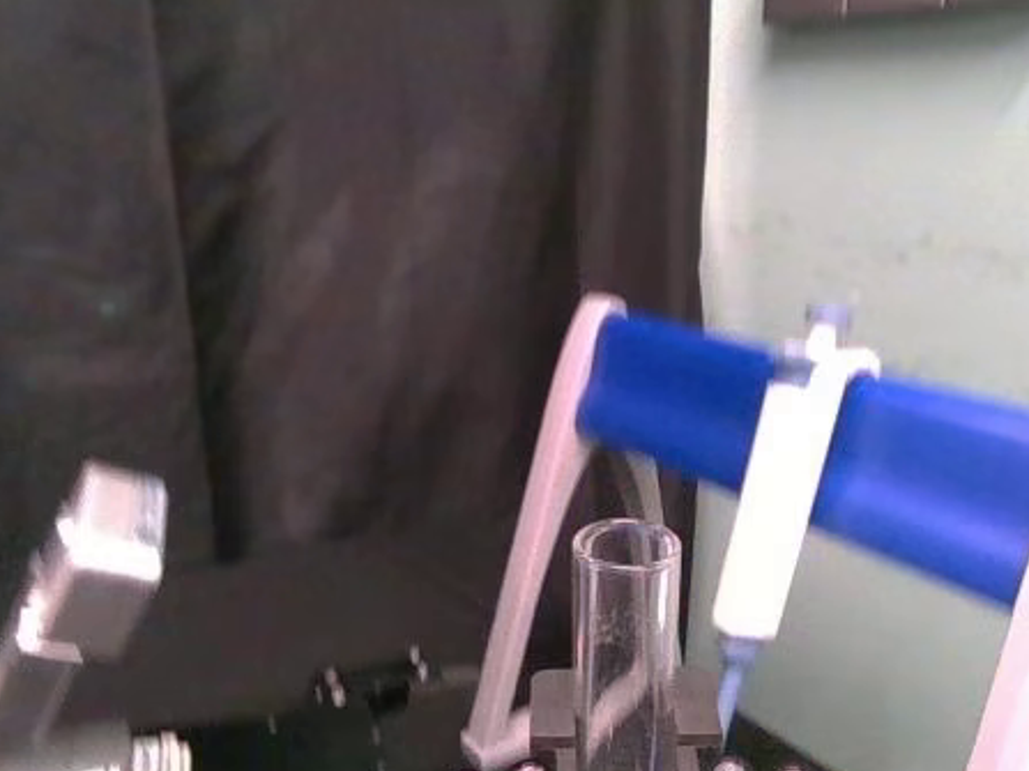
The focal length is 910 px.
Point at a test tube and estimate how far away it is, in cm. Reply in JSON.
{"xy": [622, 608], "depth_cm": 14.1}
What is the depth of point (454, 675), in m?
0.42
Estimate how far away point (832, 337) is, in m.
0.36
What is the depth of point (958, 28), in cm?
70.6
